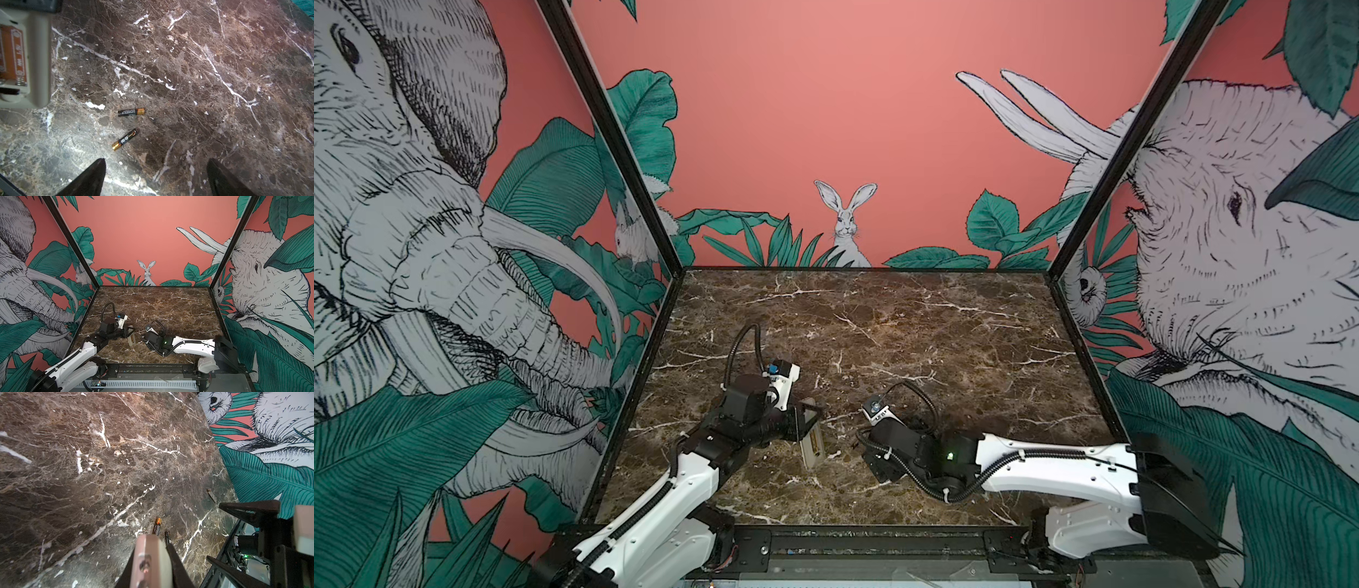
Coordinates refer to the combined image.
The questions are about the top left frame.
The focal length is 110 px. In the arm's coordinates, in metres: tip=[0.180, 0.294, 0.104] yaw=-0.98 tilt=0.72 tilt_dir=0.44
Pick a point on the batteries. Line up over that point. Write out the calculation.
Batteries: at (131, 112)
Spot straight below the gripper: (146, 148)
Offset right in the picture ≈ -0.028 m
Offset up in the picture ≈ 0.054 m
Picture right, in the arm's axes = (cos(yaw), sin(yaw)) = (cos(-0.98), sin(-0.98)) = (0.557, -0.830)
Picture up, in the arm's axes = (-sin(yaw), cos(yaw)) = (0.830, 0.557)
Move = offset right · picture right + offset up · picture up = -0.028 · (0.557, -0.830) + 0.054 · (0.830, 0.557) = (0.029, 0.053) m
New position = tip + move = (0.180, 0.294) + (0.029, 0.053) = (0.209, 0.347) m
Length of the move = √(0.029² + 0.053²) = 0.060 m
Lined up to begin with (within 0.02 m)? 0.060 ≥ 0.02, so no
